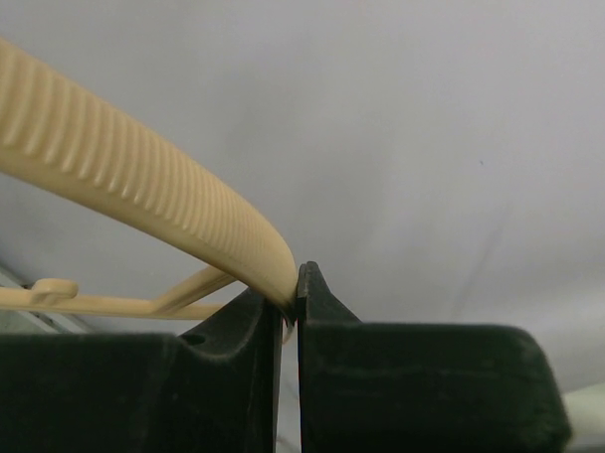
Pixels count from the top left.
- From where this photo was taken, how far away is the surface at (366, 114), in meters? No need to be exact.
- The surface at (366, 114) sits about 0.26 m away.
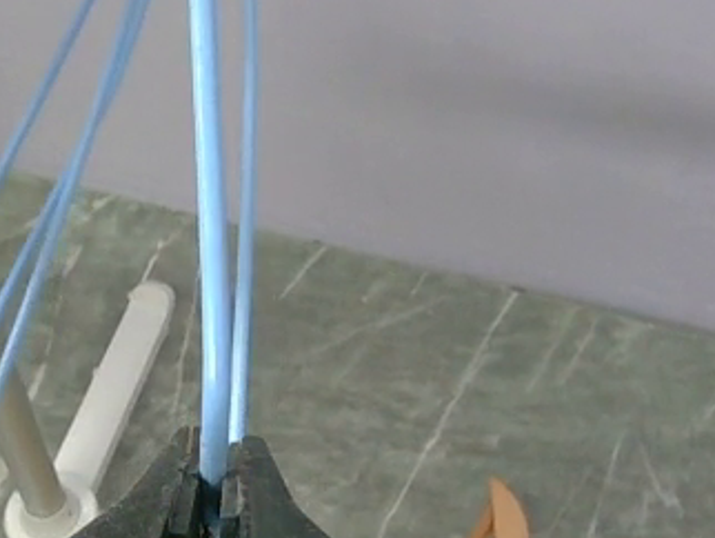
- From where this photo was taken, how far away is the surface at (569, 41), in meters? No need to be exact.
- The surface at (569, 41) sits about 0.54 m away.
